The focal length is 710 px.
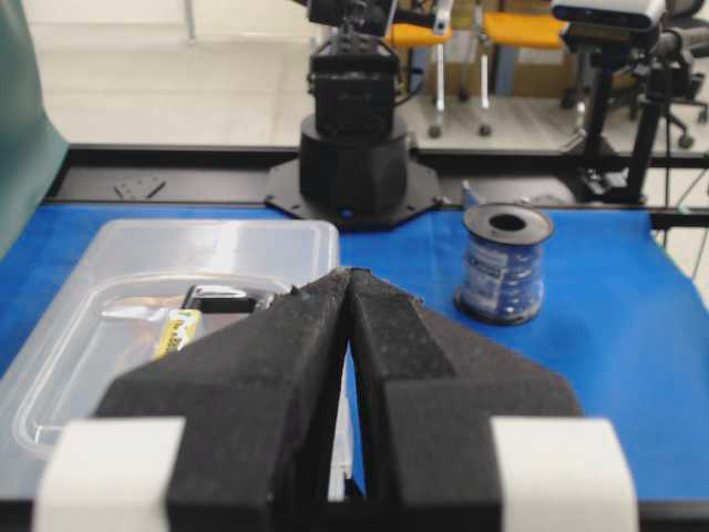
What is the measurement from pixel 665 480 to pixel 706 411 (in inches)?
0.40

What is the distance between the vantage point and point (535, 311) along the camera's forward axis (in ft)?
0.435

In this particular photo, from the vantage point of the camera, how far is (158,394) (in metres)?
0.063

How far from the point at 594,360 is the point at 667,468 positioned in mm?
22

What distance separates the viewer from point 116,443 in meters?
0.057

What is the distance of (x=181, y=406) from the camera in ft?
0.201

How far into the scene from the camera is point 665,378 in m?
0.094

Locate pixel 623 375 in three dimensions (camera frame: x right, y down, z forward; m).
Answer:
(0.039, 0.016, 0.098)

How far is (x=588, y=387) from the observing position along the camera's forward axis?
110 mm

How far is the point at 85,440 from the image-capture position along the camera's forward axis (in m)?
0.059

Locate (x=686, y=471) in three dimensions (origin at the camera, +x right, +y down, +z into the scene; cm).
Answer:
(4.3, 2.6, 8.8)

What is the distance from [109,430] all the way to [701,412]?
7.1 centimetres

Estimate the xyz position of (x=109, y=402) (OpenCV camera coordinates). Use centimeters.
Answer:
(-2.1, 1.3, 6.3)

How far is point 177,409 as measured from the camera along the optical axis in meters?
0.061

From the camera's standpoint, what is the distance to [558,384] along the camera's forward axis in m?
0.063
